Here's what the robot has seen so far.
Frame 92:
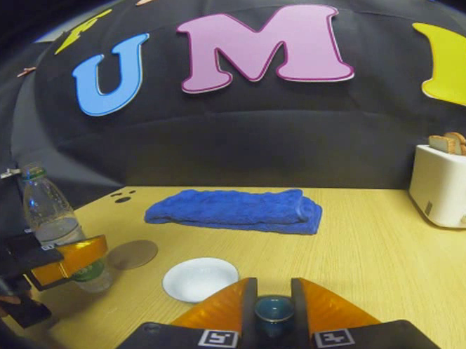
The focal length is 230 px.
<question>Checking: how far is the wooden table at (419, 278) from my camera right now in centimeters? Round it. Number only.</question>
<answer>18</answer>
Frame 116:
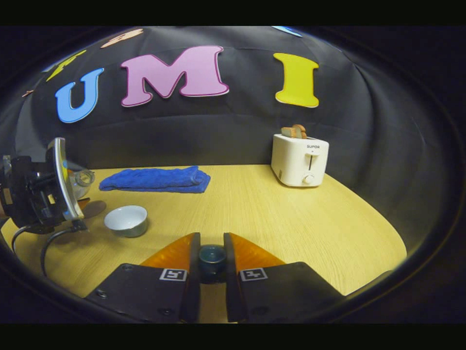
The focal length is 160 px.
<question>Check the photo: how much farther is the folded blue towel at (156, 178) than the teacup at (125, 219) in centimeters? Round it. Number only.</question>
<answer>19</answer>
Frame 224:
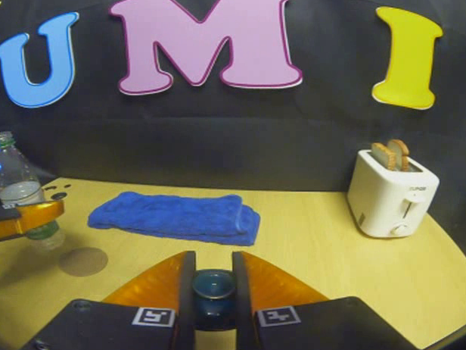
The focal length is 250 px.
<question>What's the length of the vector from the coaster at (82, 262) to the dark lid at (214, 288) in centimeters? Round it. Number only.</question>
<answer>38</answer>
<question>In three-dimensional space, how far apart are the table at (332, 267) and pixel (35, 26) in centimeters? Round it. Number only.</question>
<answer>90</answer>
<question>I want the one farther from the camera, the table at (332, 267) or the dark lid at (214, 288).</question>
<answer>table</answer>
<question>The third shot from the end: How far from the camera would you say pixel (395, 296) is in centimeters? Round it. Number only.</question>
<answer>17</answer>
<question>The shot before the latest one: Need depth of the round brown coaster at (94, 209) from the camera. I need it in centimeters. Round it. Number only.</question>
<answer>28</answer>
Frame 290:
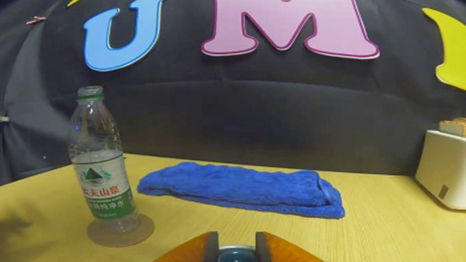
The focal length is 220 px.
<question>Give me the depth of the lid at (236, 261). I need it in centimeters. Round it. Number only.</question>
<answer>10</answer>
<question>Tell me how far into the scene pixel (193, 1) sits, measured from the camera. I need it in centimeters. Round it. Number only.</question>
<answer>43</answer>
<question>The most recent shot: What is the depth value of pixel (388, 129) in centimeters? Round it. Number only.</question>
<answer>39</answer>
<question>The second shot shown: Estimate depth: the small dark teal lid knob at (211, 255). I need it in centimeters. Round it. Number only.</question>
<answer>10</answer>
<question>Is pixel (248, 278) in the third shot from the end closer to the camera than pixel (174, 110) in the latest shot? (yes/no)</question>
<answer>yes</answer>
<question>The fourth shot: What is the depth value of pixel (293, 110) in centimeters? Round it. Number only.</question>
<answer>44</answer>
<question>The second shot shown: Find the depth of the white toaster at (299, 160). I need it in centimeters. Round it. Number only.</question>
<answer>38</answer>
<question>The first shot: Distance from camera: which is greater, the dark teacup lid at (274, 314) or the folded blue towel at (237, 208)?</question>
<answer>folded blue towel</answer>
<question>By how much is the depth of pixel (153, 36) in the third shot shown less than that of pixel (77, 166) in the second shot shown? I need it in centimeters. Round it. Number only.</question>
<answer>7</answer>
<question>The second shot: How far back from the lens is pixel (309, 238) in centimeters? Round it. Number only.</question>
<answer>24</answer>
